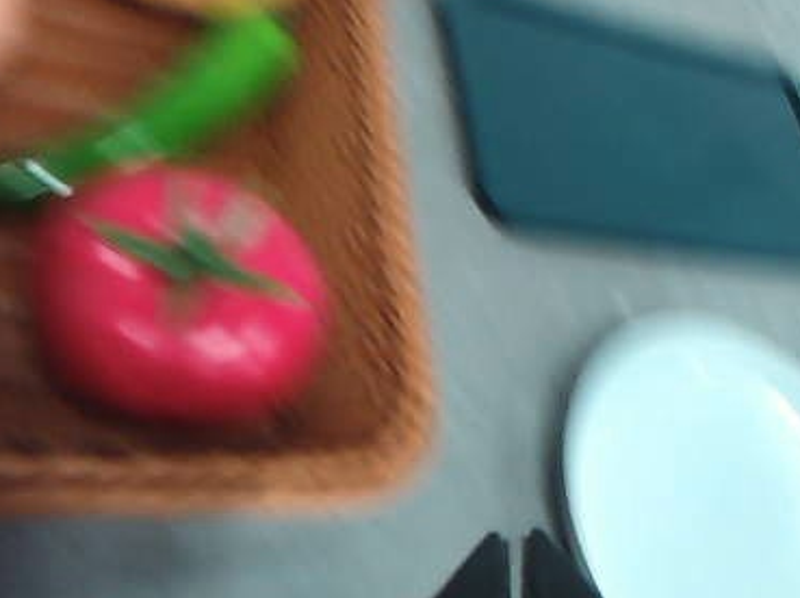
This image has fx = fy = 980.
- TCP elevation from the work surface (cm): 21.1
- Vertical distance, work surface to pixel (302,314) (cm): 7.1
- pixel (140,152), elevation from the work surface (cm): 3.2
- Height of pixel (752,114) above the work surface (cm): 0.0
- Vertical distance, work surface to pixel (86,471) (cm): 6.2
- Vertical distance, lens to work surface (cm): 31.5
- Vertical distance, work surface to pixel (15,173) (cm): 2.8
